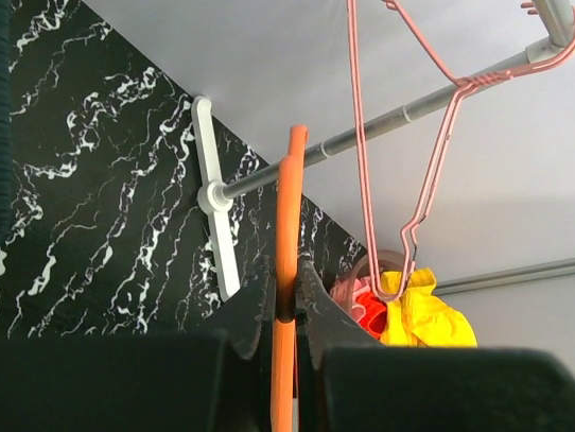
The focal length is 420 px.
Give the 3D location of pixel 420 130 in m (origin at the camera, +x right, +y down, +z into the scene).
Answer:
(0.230, -0.149, 0.711)

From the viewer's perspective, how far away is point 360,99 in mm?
672

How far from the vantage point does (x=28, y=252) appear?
49.6 cm

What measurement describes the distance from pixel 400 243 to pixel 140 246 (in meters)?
0.64

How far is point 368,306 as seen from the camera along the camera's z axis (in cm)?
80.7

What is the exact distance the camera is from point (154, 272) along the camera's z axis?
609mm

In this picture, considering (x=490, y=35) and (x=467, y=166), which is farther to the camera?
(x=467, y=166)

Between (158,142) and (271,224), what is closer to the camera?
(158,142)

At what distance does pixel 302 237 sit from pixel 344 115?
28.2cm

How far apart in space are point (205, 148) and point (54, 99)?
23.8cm

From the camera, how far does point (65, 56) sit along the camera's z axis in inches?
23.61

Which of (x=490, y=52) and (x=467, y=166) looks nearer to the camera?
(x=490, y=52)

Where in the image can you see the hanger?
(290,203)

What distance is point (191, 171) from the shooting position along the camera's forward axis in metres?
0.71

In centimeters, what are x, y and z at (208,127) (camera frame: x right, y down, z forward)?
(-14.1, -15.7, 74.0)

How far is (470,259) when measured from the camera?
100.3cm

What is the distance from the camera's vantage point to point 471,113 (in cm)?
66.0

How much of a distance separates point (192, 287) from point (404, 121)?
400mm
